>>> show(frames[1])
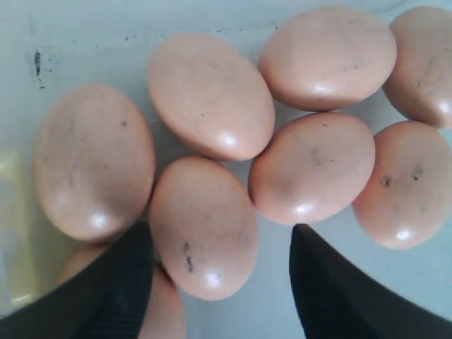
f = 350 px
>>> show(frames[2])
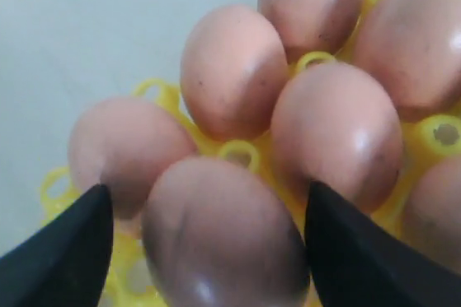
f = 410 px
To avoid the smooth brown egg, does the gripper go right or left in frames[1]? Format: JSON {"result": "right"}
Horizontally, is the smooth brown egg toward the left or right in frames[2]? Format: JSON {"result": "right"}
